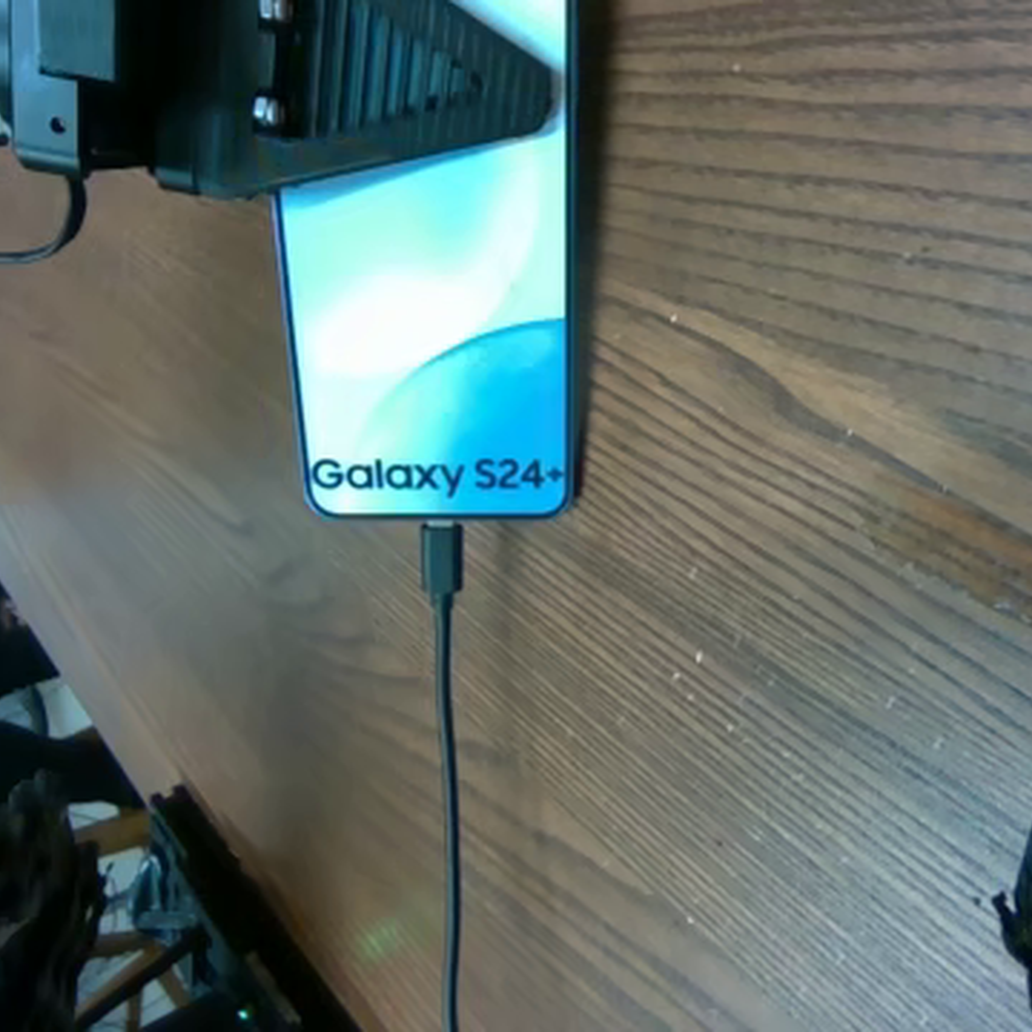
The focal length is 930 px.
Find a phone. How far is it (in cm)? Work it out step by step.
Location: (422, 242)
Edges: (282, 259), (569, 259)
Size in pixels = 569 - 282 = 287 px
True size: about 7.4 cm
Depth = focal length * true size / size in pixels = 930 * 7.4 / 287 = 24.0 cm
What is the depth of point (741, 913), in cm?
24.9
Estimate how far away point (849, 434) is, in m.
0.20
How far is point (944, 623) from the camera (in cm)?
19.6
